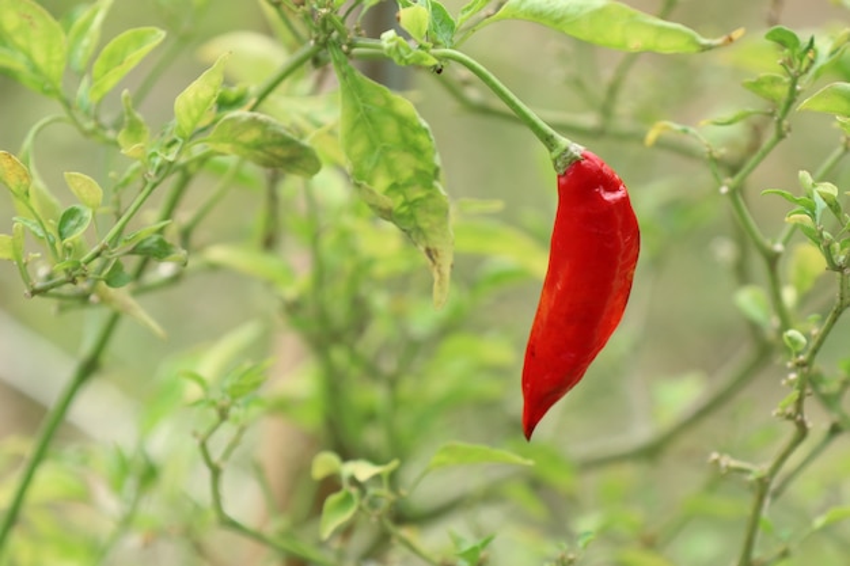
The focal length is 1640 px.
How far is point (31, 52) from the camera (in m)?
0.338
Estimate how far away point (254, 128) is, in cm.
30.5
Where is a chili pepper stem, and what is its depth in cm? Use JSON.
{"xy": [518, 106], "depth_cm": 28.5}
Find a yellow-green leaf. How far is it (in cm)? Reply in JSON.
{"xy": [397, 166], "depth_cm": 31.0}
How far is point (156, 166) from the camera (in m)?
0.308
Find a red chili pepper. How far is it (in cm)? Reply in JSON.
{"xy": [580, 284], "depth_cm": 30.3}
